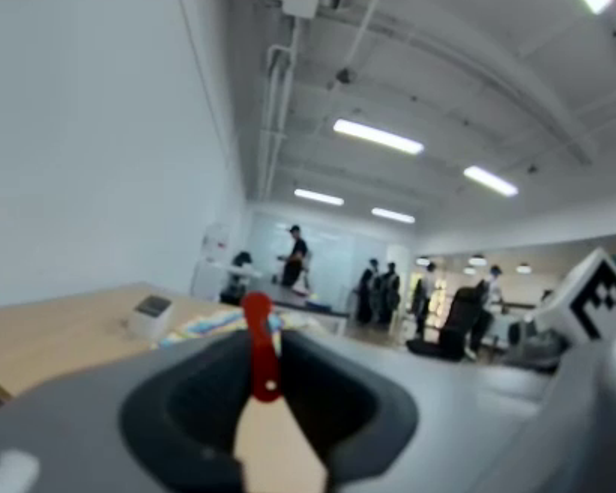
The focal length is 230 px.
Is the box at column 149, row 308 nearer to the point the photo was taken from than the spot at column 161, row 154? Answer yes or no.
yes
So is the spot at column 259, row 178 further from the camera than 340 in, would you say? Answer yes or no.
no
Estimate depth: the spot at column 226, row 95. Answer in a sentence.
From where the picture was taken, the spot at column 226, row 95 is about 1.812 m away.
